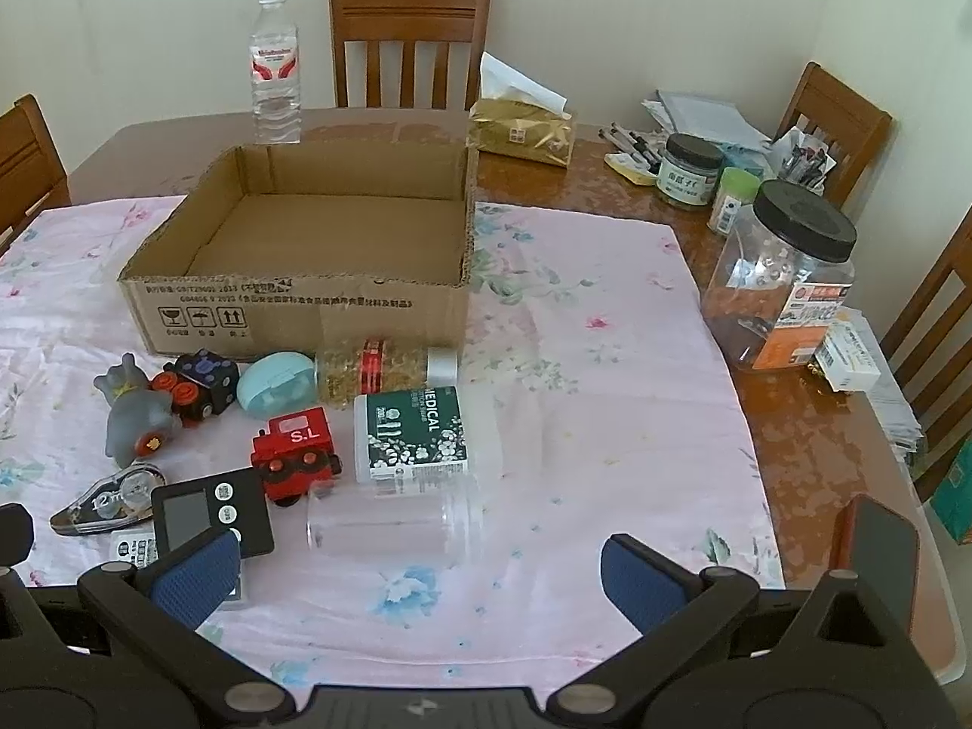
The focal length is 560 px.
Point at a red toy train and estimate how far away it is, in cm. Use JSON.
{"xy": [296, 453], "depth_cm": 32.8}
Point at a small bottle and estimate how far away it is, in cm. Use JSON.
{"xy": [275, 35], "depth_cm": 54.5}
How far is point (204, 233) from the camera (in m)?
0.484
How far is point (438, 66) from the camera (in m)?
1.220
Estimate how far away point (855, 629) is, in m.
0.064
